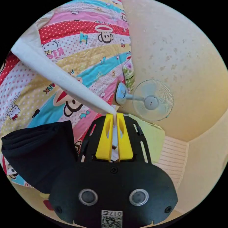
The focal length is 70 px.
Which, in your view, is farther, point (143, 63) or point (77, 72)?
point (143, 63)

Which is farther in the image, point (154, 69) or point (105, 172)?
point (154, 69)

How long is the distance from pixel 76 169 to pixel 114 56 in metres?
0.619

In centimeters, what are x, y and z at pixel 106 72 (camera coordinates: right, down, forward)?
(-5.0, -27.5, 41.1)

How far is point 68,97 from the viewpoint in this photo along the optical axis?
247 mm

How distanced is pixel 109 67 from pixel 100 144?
0.496m

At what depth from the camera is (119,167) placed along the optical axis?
44mm

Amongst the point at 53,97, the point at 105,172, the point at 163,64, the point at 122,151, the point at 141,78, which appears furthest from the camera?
the point at 141,78

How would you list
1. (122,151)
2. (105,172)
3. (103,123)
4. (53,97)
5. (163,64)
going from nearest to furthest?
(105,172)
(122,151)
(103,123)
(53,97)
(163,64)

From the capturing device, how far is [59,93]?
0.201 m

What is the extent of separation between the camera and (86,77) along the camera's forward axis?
0.300 metres

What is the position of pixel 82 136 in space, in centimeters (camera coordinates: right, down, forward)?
(-18.8, 13.3, 37.2)

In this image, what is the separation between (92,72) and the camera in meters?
0.316

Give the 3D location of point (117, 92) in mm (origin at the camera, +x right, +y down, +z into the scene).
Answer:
(27, -198, 614)

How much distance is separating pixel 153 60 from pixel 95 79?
69.9cm

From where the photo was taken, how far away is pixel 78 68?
239 mm

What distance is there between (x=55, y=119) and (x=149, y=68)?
3.152 ft

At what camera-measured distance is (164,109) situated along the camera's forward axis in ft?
1.621

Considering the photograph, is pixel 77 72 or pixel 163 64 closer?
pixel 77 72

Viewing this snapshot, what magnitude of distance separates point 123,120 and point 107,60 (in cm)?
46.2

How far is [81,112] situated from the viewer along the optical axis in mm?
328

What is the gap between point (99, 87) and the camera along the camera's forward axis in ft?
1.330
